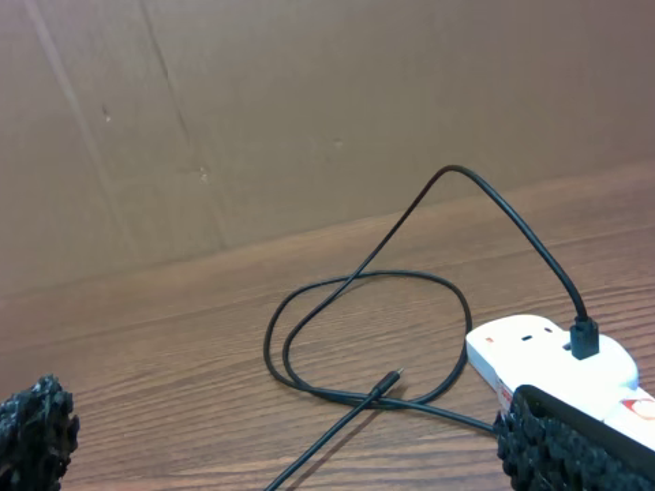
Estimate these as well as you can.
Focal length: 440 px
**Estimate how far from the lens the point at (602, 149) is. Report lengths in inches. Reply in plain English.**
In camera coordinates, the point at (602, 149) has a depth of 23.6 inches.

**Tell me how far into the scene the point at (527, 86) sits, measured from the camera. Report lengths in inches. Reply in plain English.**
The camera is separated from the point at (527, 86) by 22.3 inches.

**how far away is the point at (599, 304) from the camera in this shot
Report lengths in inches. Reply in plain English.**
Measured from the camera, the point at (599, 304) is 14.7 inches away.

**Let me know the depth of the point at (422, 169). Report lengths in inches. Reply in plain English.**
The camera's distance to the point at (422, 169) comes out to 23.9 inches.

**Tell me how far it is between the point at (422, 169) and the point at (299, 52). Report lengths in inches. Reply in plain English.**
The point at (422, 169) and the point at (299, 52) are 8.7 inches apart.

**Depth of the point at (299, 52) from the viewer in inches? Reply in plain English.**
The z-distance from the camera to the point at (299, 52) is 21.4 inches.

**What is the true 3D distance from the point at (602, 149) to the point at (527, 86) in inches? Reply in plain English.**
The actual distance between the point at (602, 149) and the point at (527, 86) is close to 5.3 inches.

